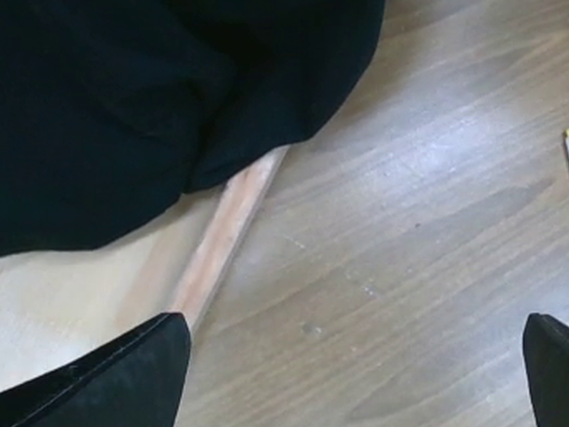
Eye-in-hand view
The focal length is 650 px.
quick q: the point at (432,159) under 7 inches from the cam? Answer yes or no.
no

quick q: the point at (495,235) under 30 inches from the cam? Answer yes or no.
yes

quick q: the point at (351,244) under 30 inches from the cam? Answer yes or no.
yes

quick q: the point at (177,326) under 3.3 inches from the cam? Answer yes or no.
no

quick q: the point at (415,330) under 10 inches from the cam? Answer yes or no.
no

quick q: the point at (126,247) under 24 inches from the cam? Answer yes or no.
yes

